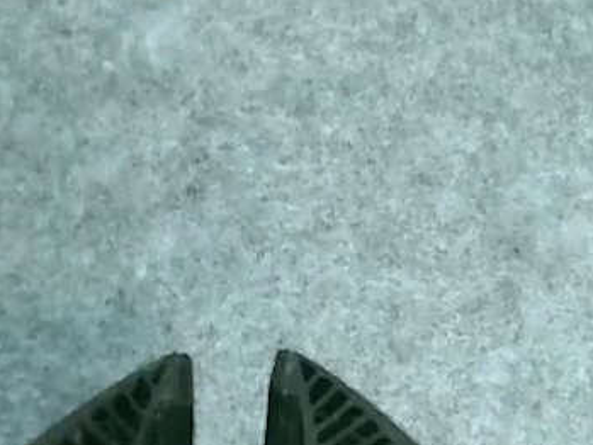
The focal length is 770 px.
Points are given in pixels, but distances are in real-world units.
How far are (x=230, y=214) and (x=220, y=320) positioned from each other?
2.3 centimetres

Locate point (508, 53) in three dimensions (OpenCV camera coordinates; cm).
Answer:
(5.5, -4.4, 20.8)

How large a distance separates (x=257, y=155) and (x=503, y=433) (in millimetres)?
88

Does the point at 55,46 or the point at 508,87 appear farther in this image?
the point at 508,87

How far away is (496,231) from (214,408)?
84 mm

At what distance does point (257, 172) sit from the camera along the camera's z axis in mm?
174

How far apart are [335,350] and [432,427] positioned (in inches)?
1.16

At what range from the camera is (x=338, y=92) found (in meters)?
0.186

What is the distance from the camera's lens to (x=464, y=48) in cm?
20.3

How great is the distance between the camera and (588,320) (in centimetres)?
20.3

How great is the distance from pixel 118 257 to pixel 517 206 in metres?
0.102

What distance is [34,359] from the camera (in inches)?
5.87

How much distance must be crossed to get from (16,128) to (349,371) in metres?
0.090

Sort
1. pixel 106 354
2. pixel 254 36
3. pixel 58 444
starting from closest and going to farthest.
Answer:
1. pixel 58 444
2. pixel 106 354
3. pixel 254 36

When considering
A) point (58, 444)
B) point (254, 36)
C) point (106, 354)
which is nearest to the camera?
point (58, 444)

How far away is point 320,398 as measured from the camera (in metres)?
0.116

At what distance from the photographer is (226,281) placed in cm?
16.7

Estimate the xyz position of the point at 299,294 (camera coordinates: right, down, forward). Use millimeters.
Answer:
(1, 16, 173)

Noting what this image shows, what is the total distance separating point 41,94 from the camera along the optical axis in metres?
0.158

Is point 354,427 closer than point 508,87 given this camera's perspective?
Yes

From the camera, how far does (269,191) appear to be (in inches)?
6.88

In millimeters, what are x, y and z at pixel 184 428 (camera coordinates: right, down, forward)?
(-18, 32, 120)

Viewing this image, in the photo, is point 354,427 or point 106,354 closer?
point 354,427
